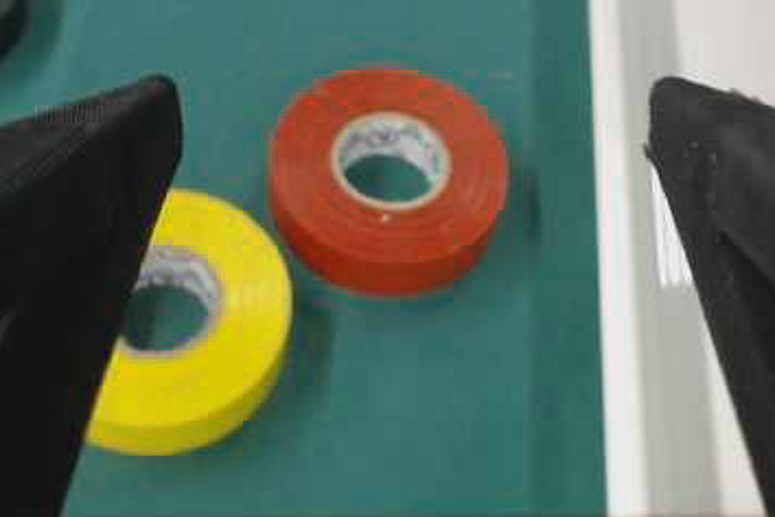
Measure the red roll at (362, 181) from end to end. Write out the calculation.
Actual span ≈ 7.0 cm
Edges: (270, 181), (506, 181)
Span in the image = 506 - 270 = 236 px
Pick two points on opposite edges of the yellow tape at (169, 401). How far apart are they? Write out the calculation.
Actual span ≈ 6.9 cm
Edges: (165, 452), (245, 216)
Span in the image = sqrt((245 - 165)^2 + (452 - 216)^2) = 249 px
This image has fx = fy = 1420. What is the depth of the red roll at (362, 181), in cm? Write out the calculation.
Depth = focal length * actual span / span in the image = 1420 * 7.0 / 236 = 42.1 cm
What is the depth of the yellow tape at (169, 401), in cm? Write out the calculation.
Depth = focal length * actual span / span in the image = 1420 * 6.9 / 249 = 39.3 cm
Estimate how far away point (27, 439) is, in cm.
12.0
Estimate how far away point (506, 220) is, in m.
0.436
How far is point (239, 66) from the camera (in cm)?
46.0
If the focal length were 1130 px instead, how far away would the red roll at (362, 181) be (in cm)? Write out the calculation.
Depth = focal length * actual span / span in the image = 1130 * 7.0 / 236 = 33.5 cm
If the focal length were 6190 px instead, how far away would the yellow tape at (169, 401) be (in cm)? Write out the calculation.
Depth = focal length * actual span / span in the image = 6190 * 6.9 / 249 = 171.5 cm
